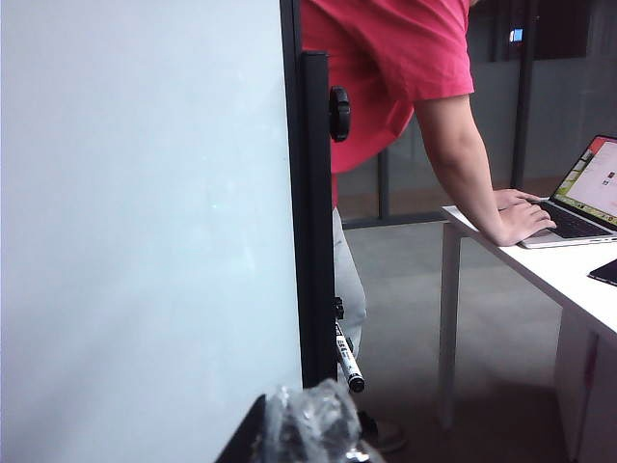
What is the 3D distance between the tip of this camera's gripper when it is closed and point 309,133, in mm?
320

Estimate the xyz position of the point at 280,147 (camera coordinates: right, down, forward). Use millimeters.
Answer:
(-31, -77, 406)

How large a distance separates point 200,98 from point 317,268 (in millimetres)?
188

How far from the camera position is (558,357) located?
155.2 centimetres

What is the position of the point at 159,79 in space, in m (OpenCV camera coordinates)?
(-0.128, -0.125, 0.366)

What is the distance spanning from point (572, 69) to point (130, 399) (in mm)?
3593

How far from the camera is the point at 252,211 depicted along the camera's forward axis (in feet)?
1.374

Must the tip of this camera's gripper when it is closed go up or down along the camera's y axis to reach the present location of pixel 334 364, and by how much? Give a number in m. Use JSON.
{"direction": "down", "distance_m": 0.106}

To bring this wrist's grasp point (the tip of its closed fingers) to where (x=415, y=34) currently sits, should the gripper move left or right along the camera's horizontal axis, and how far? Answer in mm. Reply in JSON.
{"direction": "right", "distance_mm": 182}

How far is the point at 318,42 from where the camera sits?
80.1 cm

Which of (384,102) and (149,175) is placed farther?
(384,102)

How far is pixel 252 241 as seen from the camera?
428 millimetres

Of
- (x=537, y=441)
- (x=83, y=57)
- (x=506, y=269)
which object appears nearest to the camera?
(x=83, y=57)

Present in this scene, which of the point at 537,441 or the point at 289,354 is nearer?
the point at 289,354

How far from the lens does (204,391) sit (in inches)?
18.43

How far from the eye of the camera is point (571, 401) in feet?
4.403

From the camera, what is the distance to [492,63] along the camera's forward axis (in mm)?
3065

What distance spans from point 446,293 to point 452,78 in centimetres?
73.3

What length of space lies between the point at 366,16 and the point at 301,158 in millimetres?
473

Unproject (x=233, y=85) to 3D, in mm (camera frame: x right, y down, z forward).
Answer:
(-69, -125, 380)

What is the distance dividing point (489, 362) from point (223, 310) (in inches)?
63.50

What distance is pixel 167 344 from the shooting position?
1.449 ft

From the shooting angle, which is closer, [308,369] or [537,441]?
[308,369]

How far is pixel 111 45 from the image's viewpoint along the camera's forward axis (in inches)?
13.80

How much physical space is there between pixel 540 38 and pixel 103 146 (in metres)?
3.425

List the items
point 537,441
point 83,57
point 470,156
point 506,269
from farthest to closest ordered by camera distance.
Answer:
point 506,269, point 537,441, point 470,156, point 83,57

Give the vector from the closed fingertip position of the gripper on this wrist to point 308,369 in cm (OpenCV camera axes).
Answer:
(0.2, 11.5, 38.1)
